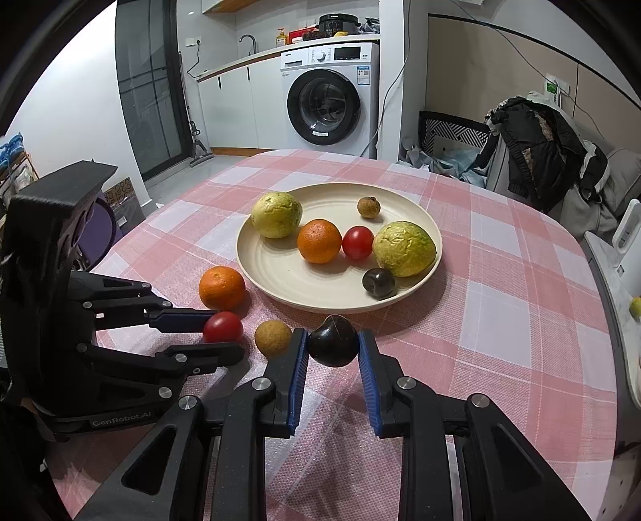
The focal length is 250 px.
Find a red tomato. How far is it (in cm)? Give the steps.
Location: (357, 241)
Edges: (355, 260), (360, 226)
Span in pixels = sqrt((360 - 355)^2 + (260 - 226)^2) = 34 px
Physical span: about 3.1 cm
Distance = focal length * physical span / span in pixels = 250 * 3.1 / 34 = 22.8 cm
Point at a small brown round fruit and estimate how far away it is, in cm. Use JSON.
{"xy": [272, 335], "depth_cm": 15.4}
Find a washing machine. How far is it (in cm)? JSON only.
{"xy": [330, 83], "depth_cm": 103.9}
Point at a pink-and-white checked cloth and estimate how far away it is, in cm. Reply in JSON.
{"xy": [508, 319], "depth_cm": 18.2}
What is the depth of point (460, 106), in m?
1.25
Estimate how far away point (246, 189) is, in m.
0.36
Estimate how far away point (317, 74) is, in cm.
101.4
